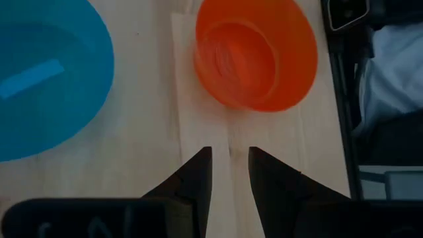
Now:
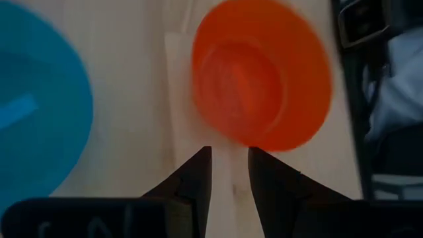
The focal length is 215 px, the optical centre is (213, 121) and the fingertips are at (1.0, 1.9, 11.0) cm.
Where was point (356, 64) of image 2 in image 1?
[342, 50]
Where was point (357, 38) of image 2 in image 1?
[342, 23]
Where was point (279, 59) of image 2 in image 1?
[271, 38]
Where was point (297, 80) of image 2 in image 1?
[287, 56]
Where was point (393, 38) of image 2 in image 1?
[379, 30]
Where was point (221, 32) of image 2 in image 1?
[220, 11]
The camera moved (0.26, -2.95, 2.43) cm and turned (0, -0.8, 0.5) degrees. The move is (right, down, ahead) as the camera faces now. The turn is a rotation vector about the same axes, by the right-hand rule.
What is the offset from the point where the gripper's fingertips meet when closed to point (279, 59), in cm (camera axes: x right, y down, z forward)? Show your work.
Same point in image 1: (271, 38)
Lens distortion: small
With the camera's turn undone = (271, 38) rotated by (0, 0.8, -0.5) degrees = (274, 37)
Shift in y = 37 - 59 = -22 px
Pixels from centre = 37 - 121 = -84 px
Depth = (focal length × move down - pixels from centre × move ahead) / shift = (215 × (-2.95) - (-84) × 2.43) / (-22) = (-634.25 - (-204.12)) / (-22) = -430.13 / (-22) = 19.6 cm
Right of the camera = (x - centre x) × depth / focal length = (279 - 213) × 19.6 / 215 = 6.0 cm
Down from the camera = (y - centre y) × depth / focal length = (59 - 121) × 19.6 / 215 = -5.7 cm
From the fingertips = (right, down, depth) - fingertips = (6.0, -5.7, 19.6) - (1.0, 1.9, 11.0) = (5.0, -7.6, 8.6) cm
Between the fingers? no
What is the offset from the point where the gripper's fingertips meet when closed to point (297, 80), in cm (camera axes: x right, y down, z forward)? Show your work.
Same point in image 1: (287, 56)
Lens distortion: small
With the camera's turn undone = (287, 56) rotated by (0, 0.8, -0.5) degrees = (290, 55)
Shift in y = 55 - 80 = -25 px
Pixels from centre = 55 - 121 = -66 px
Depth = (focal length × move down - pixels from centre × move ahead) / shift = (215 × (-2.95) - (-66) × 2.43) / (-25) = (-634.25 - (-160.38)) / (-25) = -473.87 / (-25) = 19.0 cm
Right of the camera = (x - centre x) × depth / focal length = (297 - 213) × 19.0 / 215 = 7.4 cm
Down from the camera = (y - centre y) × depth / focal length = (80 - 121) × 19.0 / 215 = -3.6 cm
From the fingertips = (right, down, depth) - fingertips = (7.4, -3.6, 19.0) - (1.0, 1.9, 11.0) = (6.4, -5.5, 8.0) cm
Between the fingers? no
